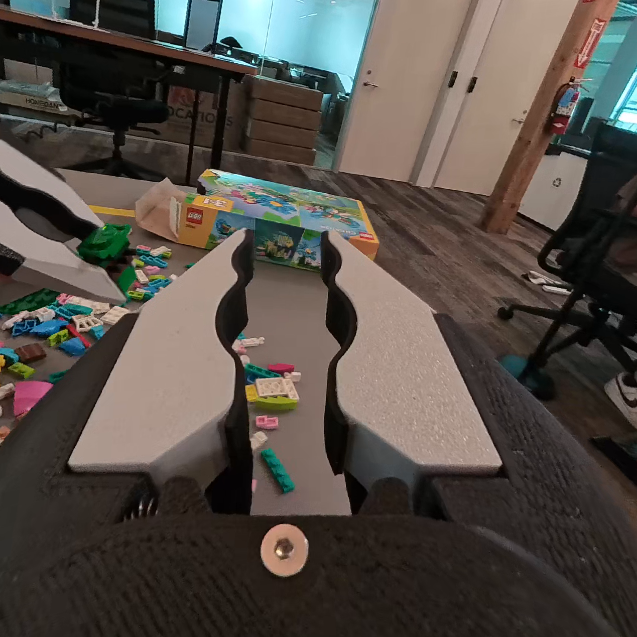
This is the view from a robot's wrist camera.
> depth from camera for the spot at (544, 459)
A rough figure will do. Tell me briefly.
The depth of the spot at (544, 459) is 7 cm.
> Give me the depth of the spot at (45, 0). A rough figure will do. Answer in a sentence.
The distance between the camera and the spot at (45, 0) comes out to 273 cm.
> Please identify which of the spot at (38, 316) and the spot at (74, 493) is nearest the camera. Answer in a sentence.
Checking the spot at (38, 316) against the spot at (74, 493), the one with less depth is the spot at (74, 493).
> Which one is closer up, the spot at (567, 31) or the spot at (331, 553)? Answer in a sentence.
Between the spot at (567, 31) and the spot at (331, 553), the one more in the foreground is the spot at (331, 553).
